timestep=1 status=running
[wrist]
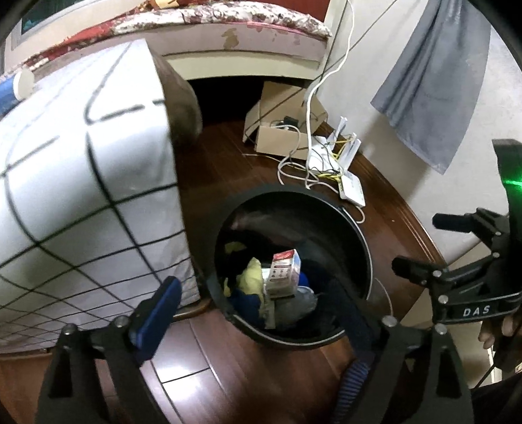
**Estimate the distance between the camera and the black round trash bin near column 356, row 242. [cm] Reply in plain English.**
About 29.9 cm from the camera.

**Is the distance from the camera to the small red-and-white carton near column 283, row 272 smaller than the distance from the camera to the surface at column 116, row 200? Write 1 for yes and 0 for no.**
0

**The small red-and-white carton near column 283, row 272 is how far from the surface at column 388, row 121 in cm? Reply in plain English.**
Roughly 67.6 cm.

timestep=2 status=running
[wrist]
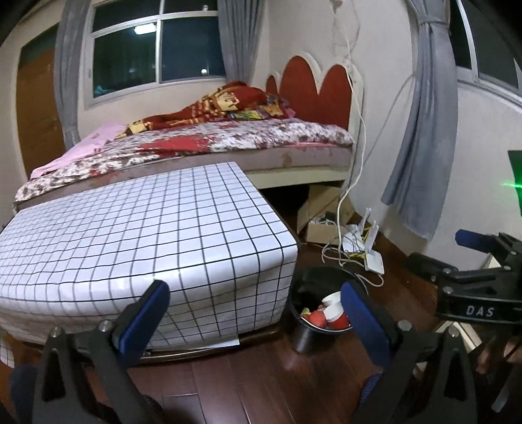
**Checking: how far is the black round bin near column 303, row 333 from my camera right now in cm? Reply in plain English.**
About 48.2 cm from the camera.

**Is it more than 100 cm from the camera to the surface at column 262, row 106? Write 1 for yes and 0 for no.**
1

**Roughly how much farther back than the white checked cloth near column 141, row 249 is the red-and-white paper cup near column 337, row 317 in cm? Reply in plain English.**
Roughly 14.4 cm farther from the camera.

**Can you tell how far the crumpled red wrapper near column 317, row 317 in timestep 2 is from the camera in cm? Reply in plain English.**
Close to 50.0 cm.

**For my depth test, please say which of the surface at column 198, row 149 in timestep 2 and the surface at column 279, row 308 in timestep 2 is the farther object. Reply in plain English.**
The surface at column 198, row 149 in timestep 2 is deeper.

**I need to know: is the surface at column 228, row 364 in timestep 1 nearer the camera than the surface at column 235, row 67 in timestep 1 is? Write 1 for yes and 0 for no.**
1

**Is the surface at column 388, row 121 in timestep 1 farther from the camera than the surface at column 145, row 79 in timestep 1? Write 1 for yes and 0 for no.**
1

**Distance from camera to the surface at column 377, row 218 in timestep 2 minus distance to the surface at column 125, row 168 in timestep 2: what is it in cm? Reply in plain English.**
It's 33.8 cm farther away.

